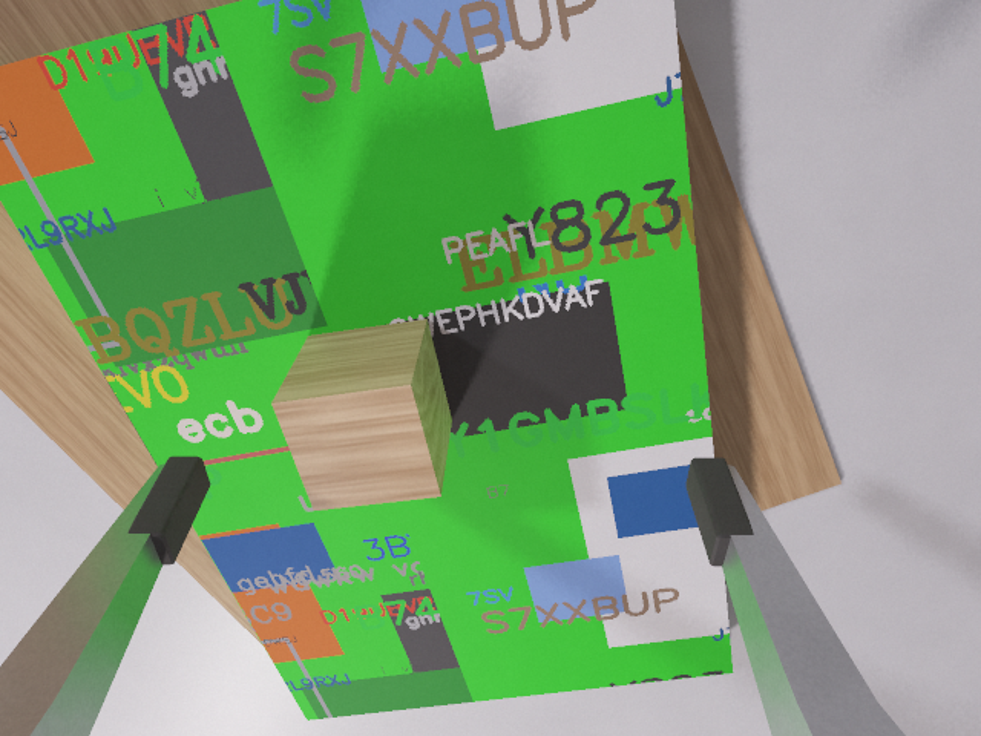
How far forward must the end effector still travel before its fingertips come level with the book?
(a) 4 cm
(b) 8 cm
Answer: a
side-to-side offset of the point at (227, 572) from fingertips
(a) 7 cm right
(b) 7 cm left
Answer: b
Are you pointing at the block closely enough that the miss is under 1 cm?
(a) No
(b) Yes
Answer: a
